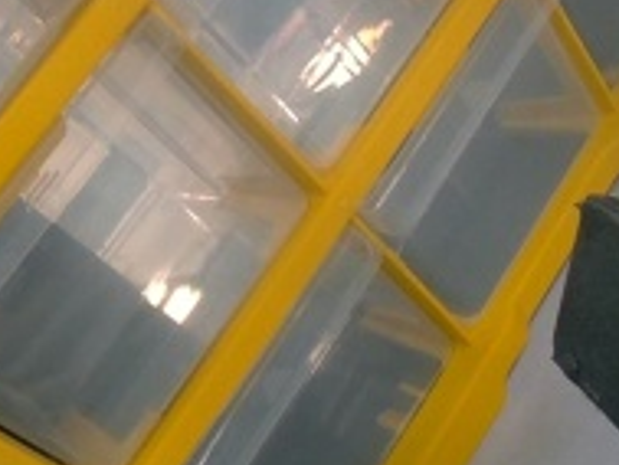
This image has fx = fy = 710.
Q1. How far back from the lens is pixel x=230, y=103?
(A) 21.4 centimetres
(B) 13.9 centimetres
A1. A

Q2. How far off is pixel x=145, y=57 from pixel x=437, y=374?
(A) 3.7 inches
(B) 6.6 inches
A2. B

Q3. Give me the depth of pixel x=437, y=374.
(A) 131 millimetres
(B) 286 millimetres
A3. B

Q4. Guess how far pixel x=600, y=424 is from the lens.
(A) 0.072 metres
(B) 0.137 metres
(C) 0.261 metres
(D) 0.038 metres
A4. C

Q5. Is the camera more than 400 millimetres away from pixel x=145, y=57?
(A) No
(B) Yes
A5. A

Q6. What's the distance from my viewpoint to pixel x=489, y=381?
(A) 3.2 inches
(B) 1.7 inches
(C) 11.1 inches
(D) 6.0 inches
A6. C

